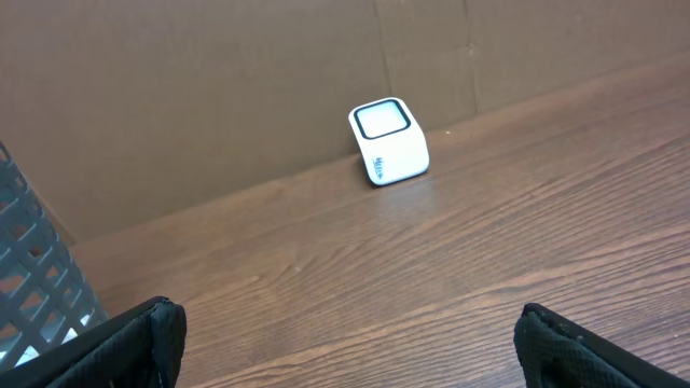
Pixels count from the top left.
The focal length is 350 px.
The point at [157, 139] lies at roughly 58.6 cm from the camera.
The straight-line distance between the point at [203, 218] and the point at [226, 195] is 6.8 cm.
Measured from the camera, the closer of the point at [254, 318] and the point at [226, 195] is the point at [254, 318].
